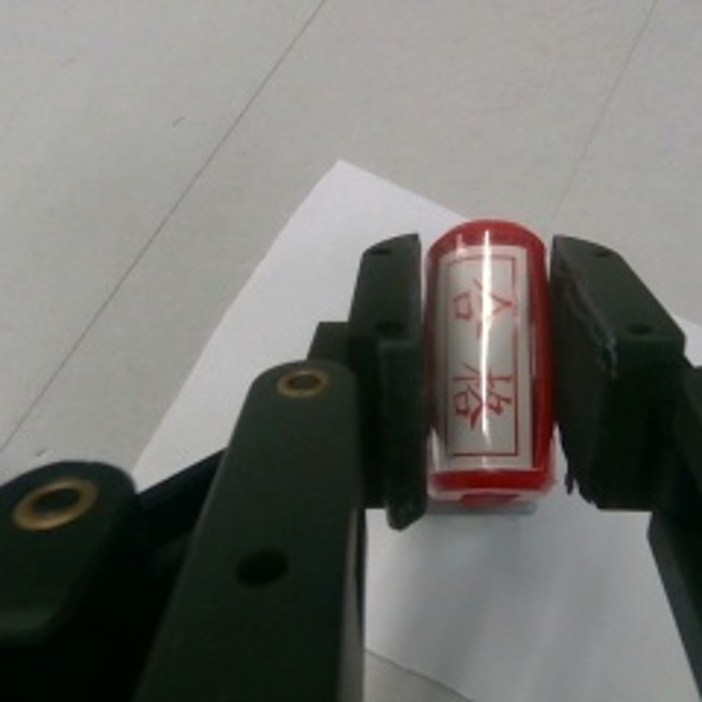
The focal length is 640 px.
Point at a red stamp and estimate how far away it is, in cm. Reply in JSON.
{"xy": [489, 358], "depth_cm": 10.3}
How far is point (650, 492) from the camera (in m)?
0.089
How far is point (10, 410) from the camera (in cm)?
14.8
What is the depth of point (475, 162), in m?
0.177
